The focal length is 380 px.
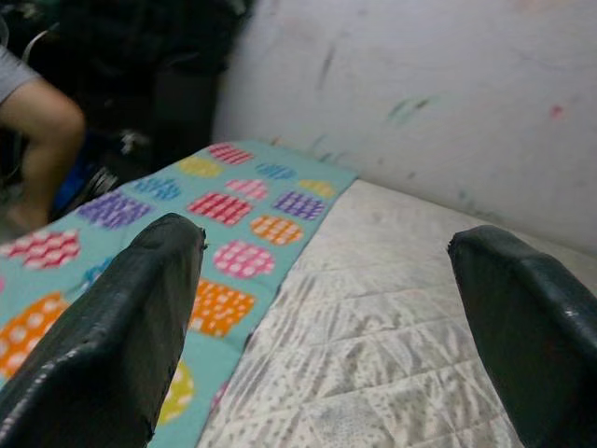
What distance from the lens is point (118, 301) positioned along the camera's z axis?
6.1 centimetres

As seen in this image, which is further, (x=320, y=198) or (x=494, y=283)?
(x=320, y=198)

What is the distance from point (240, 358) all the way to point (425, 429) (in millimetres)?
267

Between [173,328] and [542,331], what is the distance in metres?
0.071

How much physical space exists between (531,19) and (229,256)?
1.068 metres

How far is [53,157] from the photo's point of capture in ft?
3.329

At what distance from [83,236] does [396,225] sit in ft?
2.518

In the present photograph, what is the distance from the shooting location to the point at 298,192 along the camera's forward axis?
1103mm

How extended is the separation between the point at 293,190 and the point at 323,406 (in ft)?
2.254

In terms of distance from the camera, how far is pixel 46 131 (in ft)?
3.184

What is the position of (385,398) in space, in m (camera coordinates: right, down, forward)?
(0.122, 0.252, 0.537)

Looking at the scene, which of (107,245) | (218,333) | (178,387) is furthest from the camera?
(107,245)

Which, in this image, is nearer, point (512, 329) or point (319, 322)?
point (512, 329)

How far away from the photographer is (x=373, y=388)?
1.792 ft

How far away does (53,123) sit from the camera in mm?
971

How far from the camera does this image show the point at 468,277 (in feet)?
0.313

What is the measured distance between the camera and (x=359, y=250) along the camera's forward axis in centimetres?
89.4

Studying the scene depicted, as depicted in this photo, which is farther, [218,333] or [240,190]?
[240,190]

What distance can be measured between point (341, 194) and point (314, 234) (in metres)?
0.301

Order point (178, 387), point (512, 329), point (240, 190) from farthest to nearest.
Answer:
point (240, 190)
point (178, 387)
point (512, 329)

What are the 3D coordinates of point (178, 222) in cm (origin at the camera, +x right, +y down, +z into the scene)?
(-2.8, 0.1, 8.7)

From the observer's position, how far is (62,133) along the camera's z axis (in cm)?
98.9

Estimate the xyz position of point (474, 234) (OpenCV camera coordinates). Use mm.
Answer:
(43, 4, 92)
